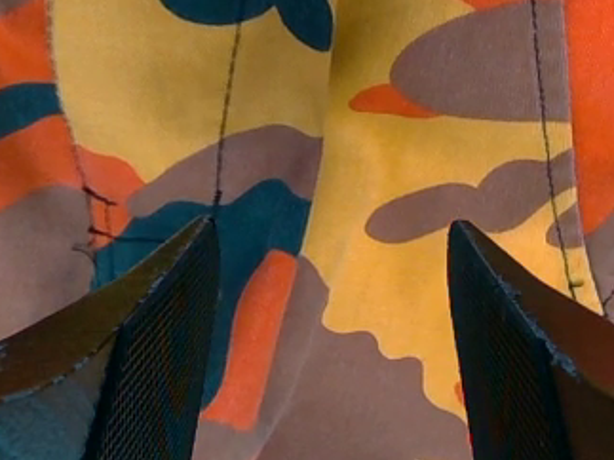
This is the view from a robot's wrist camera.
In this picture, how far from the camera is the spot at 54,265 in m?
Roughly 0.235 meters
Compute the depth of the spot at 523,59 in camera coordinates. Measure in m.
Roughly 0.182 meters
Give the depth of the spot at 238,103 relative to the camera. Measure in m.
Roughly 0.184 meters
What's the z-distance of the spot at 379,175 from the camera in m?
Roughly 0.217 meters
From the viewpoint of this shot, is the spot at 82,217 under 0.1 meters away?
No
